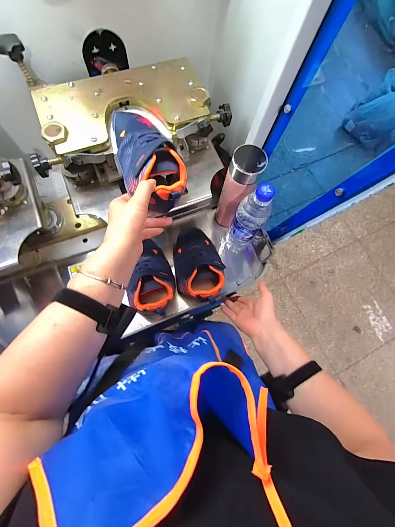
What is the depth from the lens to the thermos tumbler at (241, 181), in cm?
51.9
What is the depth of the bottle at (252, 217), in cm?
51.4
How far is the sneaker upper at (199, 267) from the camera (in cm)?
55.4
